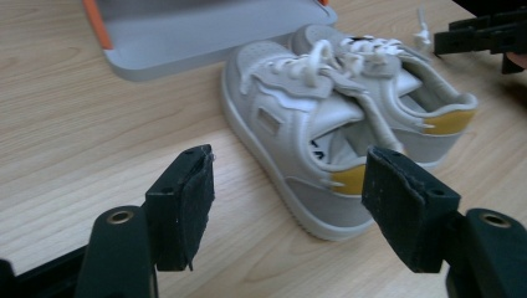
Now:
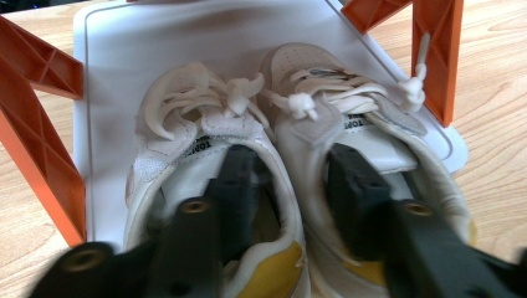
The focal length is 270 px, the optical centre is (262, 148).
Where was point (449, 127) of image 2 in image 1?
[326, 6]
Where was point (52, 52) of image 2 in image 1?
out of view
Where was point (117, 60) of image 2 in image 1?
out of view
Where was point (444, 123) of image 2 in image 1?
[323, 3]
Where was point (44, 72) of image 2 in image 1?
out of view
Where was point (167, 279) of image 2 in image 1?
on the gripper
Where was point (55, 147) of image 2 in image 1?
out of view
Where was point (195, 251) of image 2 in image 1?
on the gripper
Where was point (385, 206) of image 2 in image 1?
on the gripper
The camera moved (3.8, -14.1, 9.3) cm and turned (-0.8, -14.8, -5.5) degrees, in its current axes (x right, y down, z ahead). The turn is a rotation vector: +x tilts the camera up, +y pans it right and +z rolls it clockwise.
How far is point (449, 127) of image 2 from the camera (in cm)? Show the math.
In image 1: (326, 6)
Lens distortion: small
Corrected for the turn = (326, 6) rotated by (0.8, 14.8, 5.5) degrees = (423, -4)
Shift in y = -4 − 127 = -131 px
Pixels from centre = -4 − 148 = -152 px
Depth = (focal length × move down − pixels from centre × move ahead) ÷ shift = (270 × (-14.1) − (-152) × 9.3) ÷ (-131) = (-3807 − (-1413.6)) ÷ (-131) = -2393.4 ÷ (-131) = 18.3 cm
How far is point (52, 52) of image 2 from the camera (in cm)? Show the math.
In image 1: out of view, so can't triangulate
Depth by eye ≈ 16.7 cm
